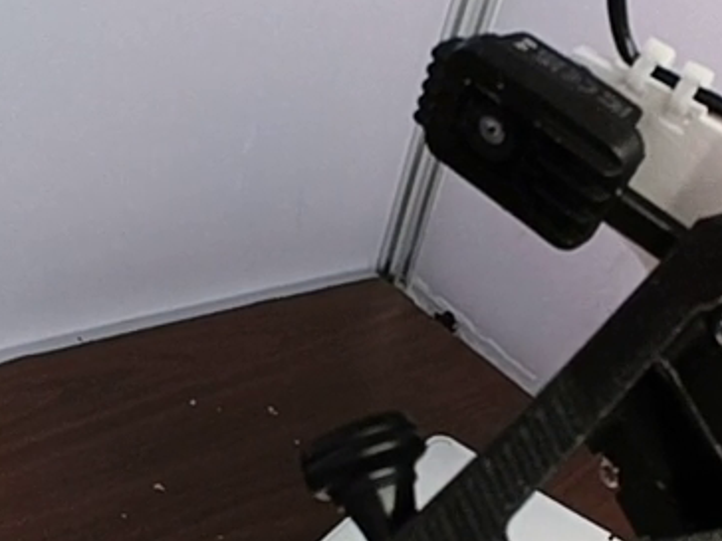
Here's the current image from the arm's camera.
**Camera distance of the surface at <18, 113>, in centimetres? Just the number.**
42.0

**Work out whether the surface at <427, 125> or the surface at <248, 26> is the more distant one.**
surface at <248, 26>

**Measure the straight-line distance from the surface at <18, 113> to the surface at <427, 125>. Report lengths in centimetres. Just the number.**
37.1

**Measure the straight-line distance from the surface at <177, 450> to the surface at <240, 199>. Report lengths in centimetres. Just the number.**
24.3

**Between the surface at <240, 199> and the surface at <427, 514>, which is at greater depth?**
surface at <240, 199>

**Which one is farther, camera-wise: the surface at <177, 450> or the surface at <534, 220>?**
surface at <177, 450>

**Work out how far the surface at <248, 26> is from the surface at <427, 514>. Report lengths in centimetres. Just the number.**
48.8

